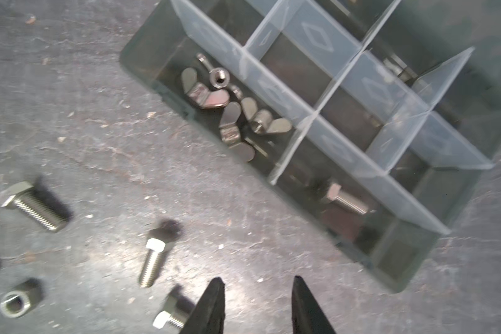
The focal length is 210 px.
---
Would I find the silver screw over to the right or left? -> right
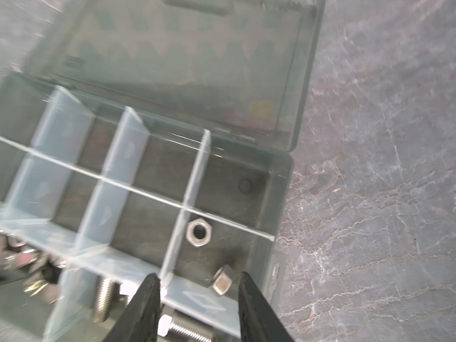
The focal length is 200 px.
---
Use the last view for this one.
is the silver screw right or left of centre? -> left
